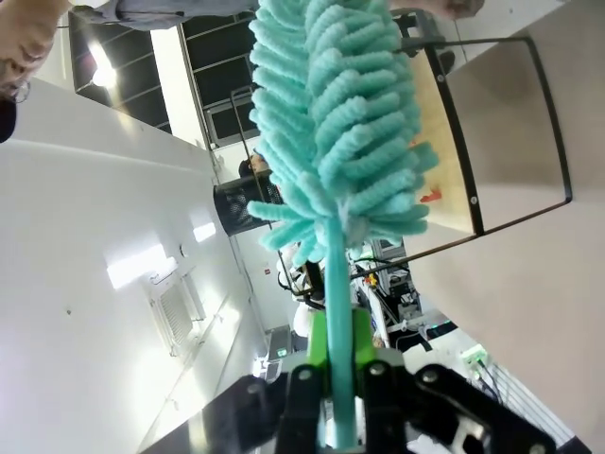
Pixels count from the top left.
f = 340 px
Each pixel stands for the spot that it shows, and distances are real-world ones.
Input: Between the spot at pixel <567, 294> and the spot at pixel <164, 348>, how far is it?
Output: 294cm
Input: Estimate depth: the spot at pixel <567, 294>.
Output: 36cm
Input: What's the difference between how far the spot at pixel <235, 254> is and how far the spot at pixel <20, 388> is from the camera?
Output: 495cm
Input: What's the depth to the spot at pixel <377, 93>?
Output: 13cm
